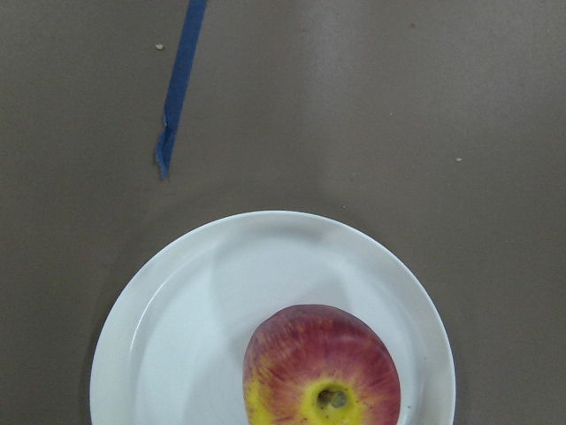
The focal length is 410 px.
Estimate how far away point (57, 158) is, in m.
0.228
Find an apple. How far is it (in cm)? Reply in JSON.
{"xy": [319, 367], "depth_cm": 16.8}
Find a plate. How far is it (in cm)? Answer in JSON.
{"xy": [179, 327], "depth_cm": 22.5}
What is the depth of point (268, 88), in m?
0.231
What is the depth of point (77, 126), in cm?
22.8
